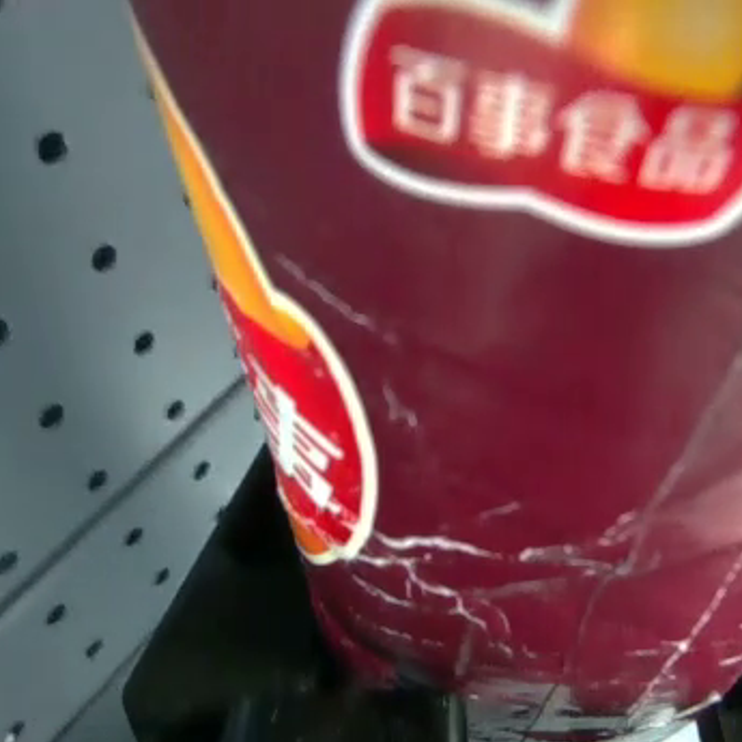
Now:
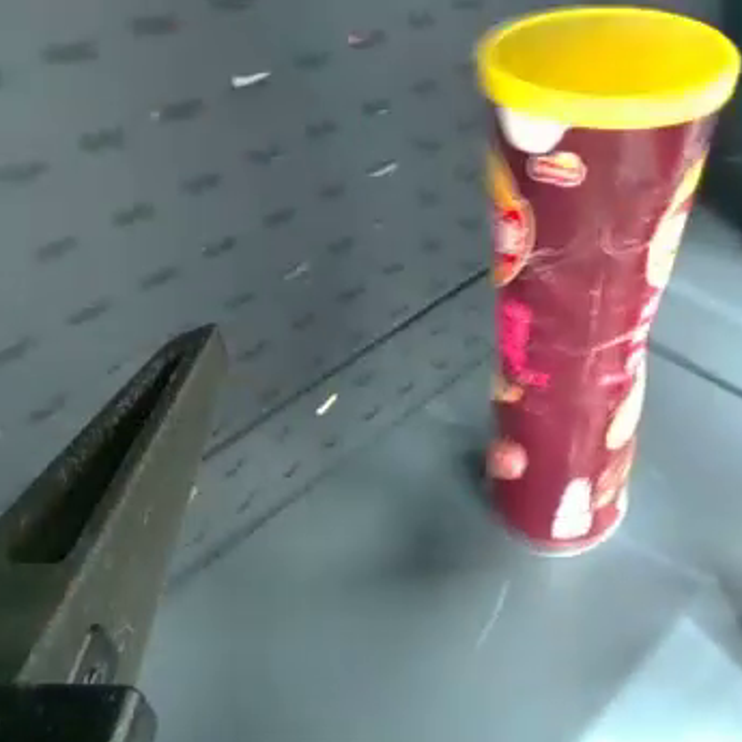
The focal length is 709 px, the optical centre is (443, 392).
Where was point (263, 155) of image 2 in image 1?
out of view
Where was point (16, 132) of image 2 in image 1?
out of view
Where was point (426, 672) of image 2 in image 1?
out of view
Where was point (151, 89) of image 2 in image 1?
out of view
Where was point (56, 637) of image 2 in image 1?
on the gripper
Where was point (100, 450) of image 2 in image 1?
on the gripper
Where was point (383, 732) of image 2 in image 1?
out of view
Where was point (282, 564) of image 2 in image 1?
out of view
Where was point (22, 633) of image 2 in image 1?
on the gripper
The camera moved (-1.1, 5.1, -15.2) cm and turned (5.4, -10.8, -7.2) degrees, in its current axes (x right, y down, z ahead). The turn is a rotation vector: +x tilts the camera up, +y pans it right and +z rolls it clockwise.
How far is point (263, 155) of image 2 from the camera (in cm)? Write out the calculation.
Match in image 1: out of view, so can't triangulate
Depth by eye: about 24.0 cm
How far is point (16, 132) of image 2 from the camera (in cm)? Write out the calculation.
Match in image 1: out of view, so can't triangulate
Depth by eye: about 18.2 cm
